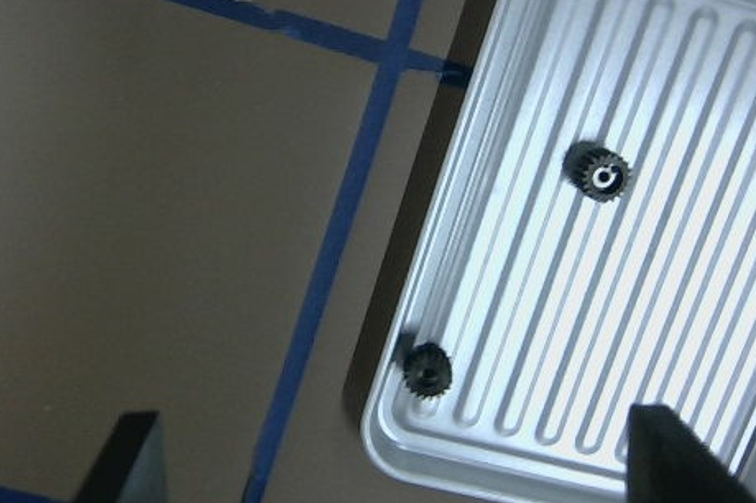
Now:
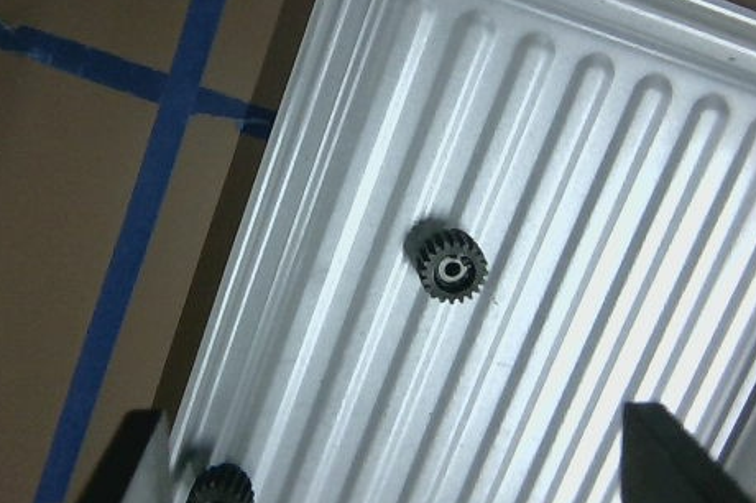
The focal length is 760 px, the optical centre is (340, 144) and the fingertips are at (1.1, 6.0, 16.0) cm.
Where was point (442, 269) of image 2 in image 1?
[596, 177]
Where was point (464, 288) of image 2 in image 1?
[615, 190]
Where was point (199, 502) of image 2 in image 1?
[413, 372]
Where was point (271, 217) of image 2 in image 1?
[463, 147]
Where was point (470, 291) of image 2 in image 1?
[619, 192]
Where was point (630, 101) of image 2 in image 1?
[730, 42]
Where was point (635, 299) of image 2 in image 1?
[735, 198]
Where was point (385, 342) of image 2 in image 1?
[550, 238]
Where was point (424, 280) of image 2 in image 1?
[584, 185]
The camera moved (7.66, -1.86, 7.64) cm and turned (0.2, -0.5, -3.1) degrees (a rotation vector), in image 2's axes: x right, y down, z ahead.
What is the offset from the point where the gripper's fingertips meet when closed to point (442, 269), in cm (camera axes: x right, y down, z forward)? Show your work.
In image 1: (596, 177)
Lens distortion: small
Without the rotation = (596, 177) rotated by (-0.2, 0.5, 3.1) degrees = (601, 194)
Shift in x = 601 - 442 = 159 px
Pixels from centre = 601 - 340 = 261 px
Depth = (focal length × move right - pixels from centre × move ahead) / shift = (760 × 7.66 - 261 × 7.64) / 159 = (5821.6 - 1994.04) / 159 = 3827.56 / 159 = 24.1 cm
Right of the camera = (x - centre x) × depth / focal length = (442 - 340) × 24.1 / 760 = 3.2 cm
Down from the camera = (y - centre y) × depth / focal length = (269 - 144) × 24.1 / 760 = 4.0 cm
Offset = (right, down, depth) - fingertips = (3.2, 4.0, 24.1) - (1.1, 6.0, 16.0) = (2.1, -2.0, 8.1) cm
Would the fingertips close on that exact spot? no
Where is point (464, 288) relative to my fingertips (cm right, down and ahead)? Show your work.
In image 1: (615, 190)
Lens distortion: small
Without the rotation = (615, 190) rotated by (-0.2, 0.5, 3.1) degrees = (620, 208)
Shift in x = 620 - 464 = 156 px
Pixels from centre = 620 - 340 = 280 px
Depth = (focal length × move right - pixels from centre × move ahead) / shift = (760 × 7.66 - 280 × 7.64) / 156 = (5821.6 - 2139.2) / 156 = 3682.4 / 156 = 23.6 cm
Right of the camera = (x - centre x) × depth / focal length = (464 - 340) × 23.6 / 760 = 3.9 cm
Down from the camera = (y - centre y) × depth / focal length = (288 - 144) × 23.6 / 760 = 4.5 cm
Offset = (right, down, depth) - fingertips = (3.9, 4.5, 23.6) - (1.1, 6.0, 16.0) = (2.8, -1.5, 7.6) cm
Would the fingertips close on that exact spot? no
